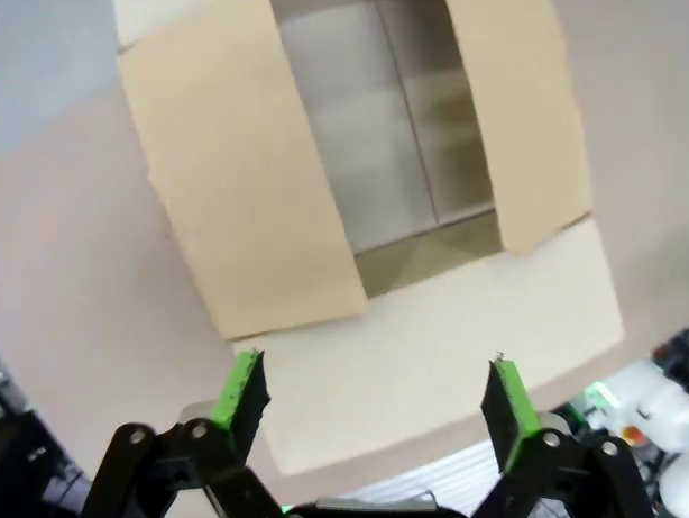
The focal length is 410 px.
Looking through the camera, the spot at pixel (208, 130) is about 10.2 in away.
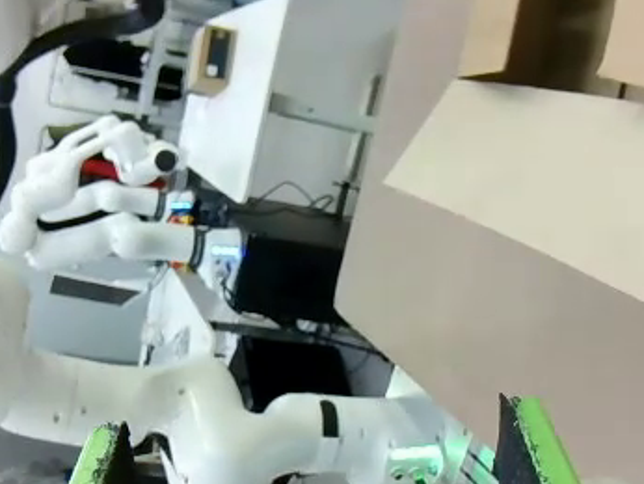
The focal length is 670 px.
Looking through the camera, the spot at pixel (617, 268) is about 14.4 in away.
